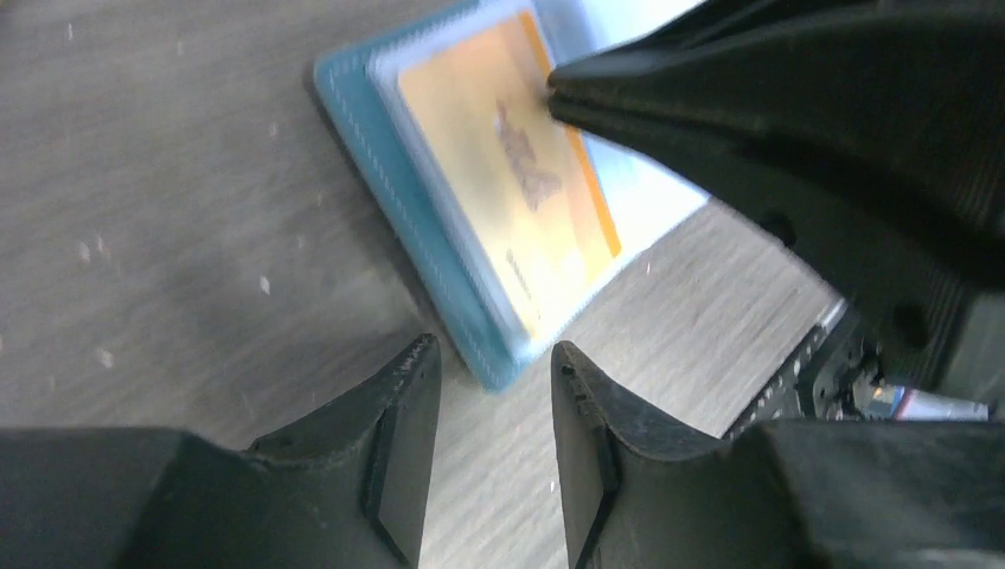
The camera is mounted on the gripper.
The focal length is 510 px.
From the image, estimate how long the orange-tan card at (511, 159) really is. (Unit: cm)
8.5 cm
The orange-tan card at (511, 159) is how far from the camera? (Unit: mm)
147 mm
